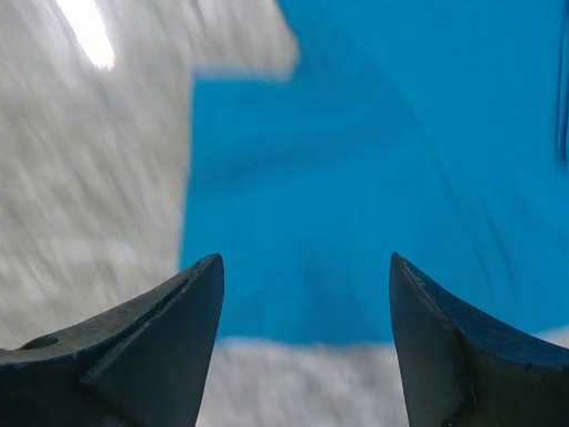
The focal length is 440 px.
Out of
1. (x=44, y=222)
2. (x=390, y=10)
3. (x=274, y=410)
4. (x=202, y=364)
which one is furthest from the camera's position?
(x=274, y=410)

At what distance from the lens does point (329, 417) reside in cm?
26.6

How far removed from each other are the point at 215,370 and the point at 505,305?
0.18 m

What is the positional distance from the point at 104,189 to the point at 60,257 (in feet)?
0.14

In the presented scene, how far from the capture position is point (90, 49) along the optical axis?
0.711ft

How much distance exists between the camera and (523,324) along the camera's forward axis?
257mm

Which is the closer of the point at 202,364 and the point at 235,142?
the point at 202,364

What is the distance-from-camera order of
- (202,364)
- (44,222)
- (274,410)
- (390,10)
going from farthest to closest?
1. (274,410)
2. (44,222)
3. (390,10)
4. (202,364)

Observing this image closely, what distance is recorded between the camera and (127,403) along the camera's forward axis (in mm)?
82

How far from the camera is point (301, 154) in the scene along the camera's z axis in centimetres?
23.1

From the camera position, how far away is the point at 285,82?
222 mm

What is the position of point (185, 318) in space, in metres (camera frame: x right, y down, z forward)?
(-0.025, 0.027, 0.114)

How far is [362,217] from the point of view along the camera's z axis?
23.9 centimetres

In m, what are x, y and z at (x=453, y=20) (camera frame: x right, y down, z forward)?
(0.087, -0.099, 0.215)

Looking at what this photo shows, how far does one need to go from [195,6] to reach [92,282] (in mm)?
153

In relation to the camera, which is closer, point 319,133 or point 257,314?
point 319,133

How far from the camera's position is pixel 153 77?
220 mm

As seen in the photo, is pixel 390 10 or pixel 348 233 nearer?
pixel 390 10

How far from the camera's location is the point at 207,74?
0.22 metres

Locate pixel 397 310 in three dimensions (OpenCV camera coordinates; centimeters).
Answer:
(3.6, 3.0, 13.5)

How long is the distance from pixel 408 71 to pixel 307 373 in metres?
0.18

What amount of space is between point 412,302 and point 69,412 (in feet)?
0.26
